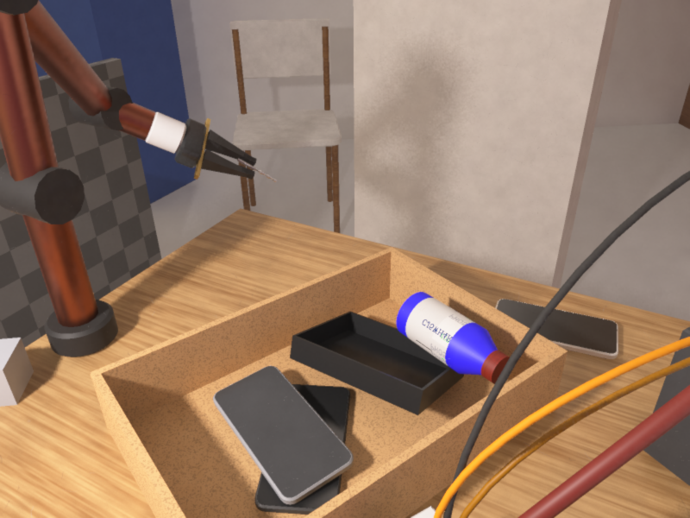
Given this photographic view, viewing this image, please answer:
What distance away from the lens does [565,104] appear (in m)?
1.615

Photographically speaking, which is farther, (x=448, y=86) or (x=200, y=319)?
(x=448, y=86)

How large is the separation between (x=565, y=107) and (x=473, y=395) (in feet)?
4.086

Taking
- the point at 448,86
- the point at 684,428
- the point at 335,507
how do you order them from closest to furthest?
1. the point at 335,507
2. the point at 684,428
3. the point at 448,86

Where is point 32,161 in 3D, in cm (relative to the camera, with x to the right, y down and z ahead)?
(-31.0, -9.7, 57.6)

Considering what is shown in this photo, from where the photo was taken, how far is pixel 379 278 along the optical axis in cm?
74.6

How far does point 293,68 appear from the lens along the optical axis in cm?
255.9

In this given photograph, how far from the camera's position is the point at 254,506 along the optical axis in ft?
1.667

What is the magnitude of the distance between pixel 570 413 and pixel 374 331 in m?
0.229

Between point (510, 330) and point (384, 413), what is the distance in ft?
0.518

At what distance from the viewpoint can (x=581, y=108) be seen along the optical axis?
1600 millimetres

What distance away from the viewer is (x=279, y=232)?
94.0cm

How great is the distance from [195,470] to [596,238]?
2372 millimetres

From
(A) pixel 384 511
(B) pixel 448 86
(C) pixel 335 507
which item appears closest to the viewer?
(C) pixel 335 507

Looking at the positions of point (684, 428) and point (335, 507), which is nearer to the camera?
point (335, 507)

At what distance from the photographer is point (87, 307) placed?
677mm

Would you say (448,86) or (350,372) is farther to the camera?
(448,86)

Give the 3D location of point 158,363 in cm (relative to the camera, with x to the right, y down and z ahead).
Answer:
(-18.8, 10.5, 58.6)

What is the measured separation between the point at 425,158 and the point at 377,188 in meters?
0.224

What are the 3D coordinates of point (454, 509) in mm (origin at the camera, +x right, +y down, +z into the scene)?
(95, 218, 506)

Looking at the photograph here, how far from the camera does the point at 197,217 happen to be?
2773 millimetres

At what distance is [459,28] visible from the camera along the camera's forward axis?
1659 mm

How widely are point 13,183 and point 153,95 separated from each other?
2.337m
